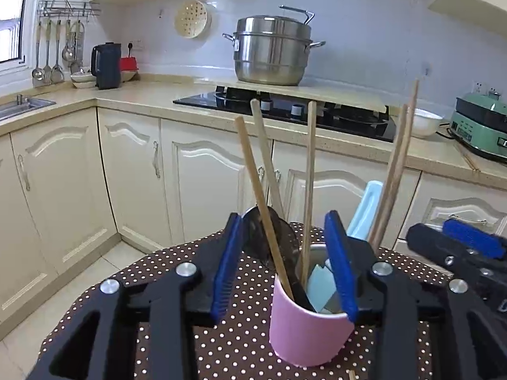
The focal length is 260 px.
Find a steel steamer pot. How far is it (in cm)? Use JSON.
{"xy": [271, 48], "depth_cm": 84.5}
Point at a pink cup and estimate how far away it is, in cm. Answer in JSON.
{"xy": [308, 332], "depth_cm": 16.7}
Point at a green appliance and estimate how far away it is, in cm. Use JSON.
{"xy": [487, 129], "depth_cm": 63.7}
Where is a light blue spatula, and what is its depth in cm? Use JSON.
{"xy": [364, 209], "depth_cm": 21.7}
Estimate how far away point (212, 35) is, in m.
1.26
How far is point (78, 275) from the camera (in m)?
0.86
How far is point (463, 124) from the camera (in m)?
0.78
